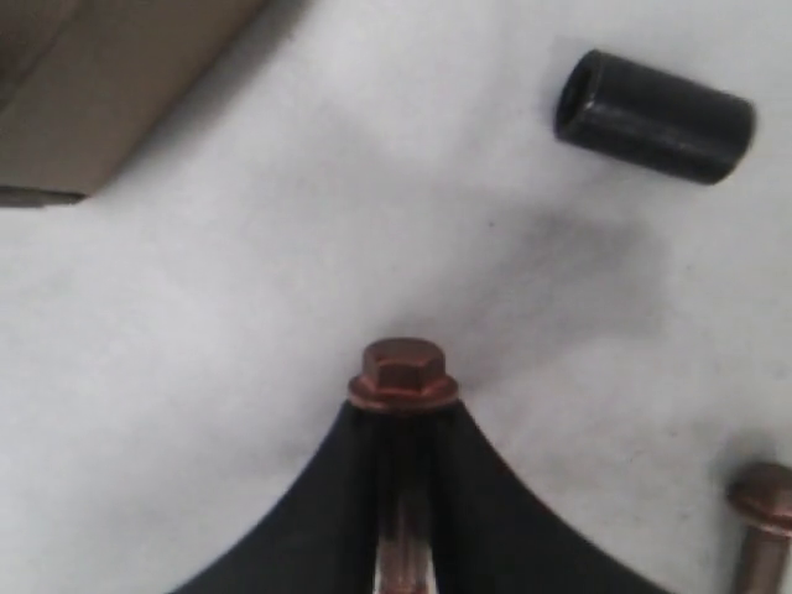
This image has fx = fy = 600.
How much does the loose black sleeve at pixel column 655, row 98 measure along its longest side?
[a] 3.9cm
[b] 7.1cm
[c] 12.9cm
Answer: a
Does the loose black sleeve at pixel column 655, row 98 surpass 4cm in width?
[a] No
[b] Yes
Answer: a
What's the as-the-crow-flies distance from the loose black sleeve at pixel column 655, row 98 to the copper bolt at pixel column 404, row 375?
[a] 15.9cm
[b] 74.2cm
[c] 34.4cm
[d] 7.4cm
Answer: d
